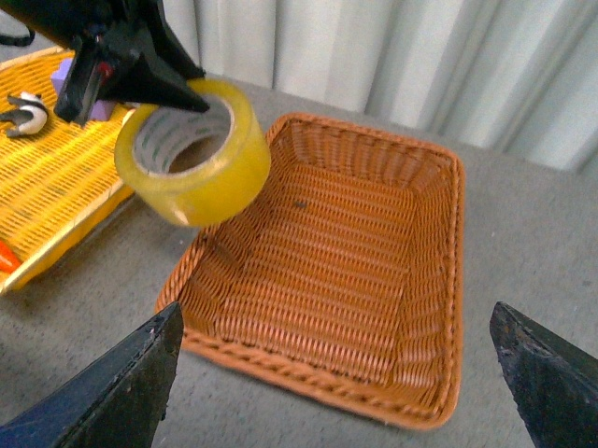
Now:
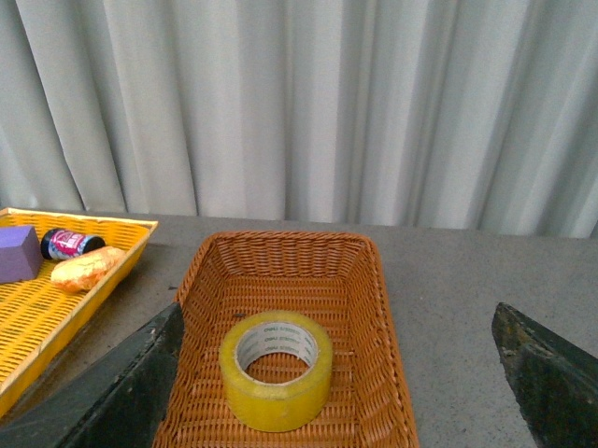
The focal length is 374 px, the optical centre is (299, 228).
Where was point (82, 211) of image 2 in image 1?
hidden
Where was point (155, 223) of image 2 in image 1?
hidden
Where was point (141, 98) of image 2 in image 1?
out of view
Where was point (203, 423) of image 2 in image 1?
[249, 299]
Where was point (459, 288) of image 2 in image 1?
[538, 234]
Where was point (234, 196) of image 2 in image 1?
[316, 75]
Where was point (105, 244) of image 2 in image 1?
hidden
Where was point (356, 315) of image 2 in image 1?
[421, 234]
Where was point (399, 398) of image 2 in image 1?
[451, 330]
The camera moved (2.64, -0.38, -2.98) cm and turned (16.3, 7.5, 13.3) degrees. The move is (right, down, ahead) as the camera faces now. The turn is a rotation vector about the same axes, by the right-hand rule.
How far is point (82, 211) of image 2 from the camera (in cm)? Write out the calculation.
Same point in image 1: hidden, so can't triangulate
Estimated depth ≈ 74.6 cm
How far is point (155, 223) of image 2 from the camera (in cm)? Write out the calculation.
Same point in image 1: hidden, so can't triangulate
Estimated depth ≈ 58.1 cm
